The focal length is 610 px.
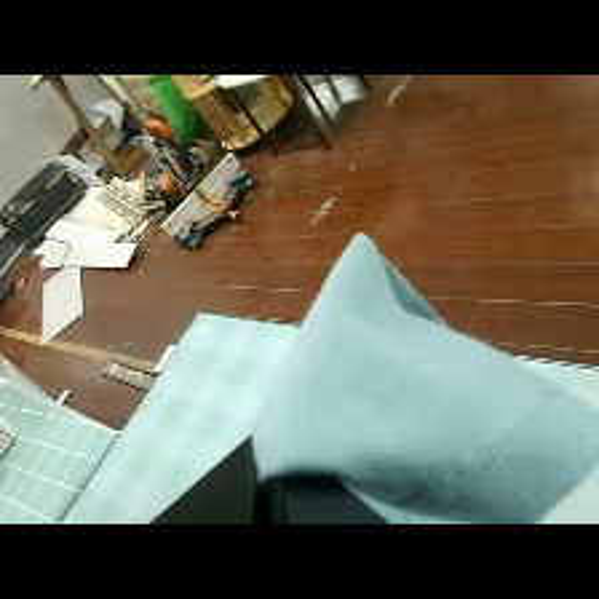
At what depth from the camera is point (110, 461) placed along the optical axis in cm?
80.0

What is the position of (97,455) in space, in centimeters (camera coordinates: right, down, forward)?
(-21.9, 16.6, 82.9)

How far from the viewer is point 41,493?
2.803 feet

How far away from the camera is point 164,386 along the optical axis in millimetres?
830

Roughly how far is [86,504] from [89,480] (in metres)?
0.040

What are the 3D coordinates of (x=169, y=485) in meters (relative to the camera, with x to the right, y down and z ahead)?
(-0.104, 0.175, 0.704)

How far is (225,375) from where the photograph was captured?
76.5cm

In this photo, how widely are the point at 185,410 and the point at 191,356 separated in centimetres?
9.3

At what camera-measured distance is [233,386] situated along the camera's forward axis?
0.742 metres

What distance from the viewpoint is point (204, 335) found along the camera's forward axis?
0.847 meters

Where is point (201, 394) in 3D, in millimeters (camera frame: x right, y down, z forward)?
(-73, 77, 770)

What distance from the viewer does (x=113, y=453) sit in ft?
2.646

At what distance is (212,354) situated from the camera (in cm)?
81.0

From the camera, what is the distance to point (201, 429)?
728mm
